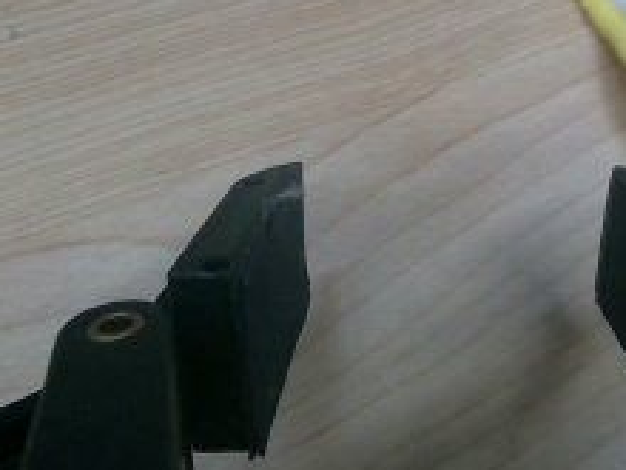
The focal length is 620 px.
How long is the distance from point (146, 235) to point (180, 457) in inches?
2.98

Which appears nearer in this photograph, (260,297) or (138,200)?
(260,297)

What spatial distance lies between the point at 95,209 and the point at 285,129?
0.04m

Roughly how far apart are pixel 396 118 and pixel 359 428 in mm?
64

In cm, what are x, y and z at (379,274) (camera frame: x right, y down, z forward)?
(1.3, 0.7, 11.7)

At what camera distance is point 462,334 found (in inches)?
4.33

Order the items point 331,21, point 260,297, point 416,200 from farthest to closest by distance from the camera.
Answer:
point 331,21, point 416,200, point 260,297

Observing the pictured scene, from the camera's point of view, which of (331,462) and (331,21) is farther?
(331,21)

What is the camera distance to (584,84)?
13.0cm

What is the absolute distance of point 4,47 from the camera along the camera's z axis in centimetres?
15.1

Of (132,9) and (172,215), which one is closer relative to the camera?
(172,215)

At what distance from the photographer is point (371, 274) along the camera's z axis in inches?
4.59

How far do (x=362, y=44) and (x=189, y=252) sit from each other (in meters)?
0.08

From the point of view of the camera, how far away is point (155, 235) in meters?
0.13

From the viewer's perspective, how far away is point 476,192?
0.398ft

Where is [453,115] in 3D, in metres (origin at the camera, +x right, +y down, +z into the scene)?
(0.031, -0.026, 0.130)

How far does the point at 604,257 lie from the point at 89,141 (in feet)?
0.35

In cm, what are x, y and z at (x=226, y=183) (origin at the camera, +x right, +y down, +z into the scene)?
(-1.7, -1.1, 12.9)

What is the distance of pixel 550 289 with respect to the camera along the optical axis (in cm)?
11.1

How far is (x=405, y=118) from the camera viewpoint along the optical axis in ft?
0.43

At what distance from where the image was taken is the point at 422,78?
0.14 meters

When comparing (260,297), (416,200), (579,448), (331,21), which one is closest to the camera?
(260,297)
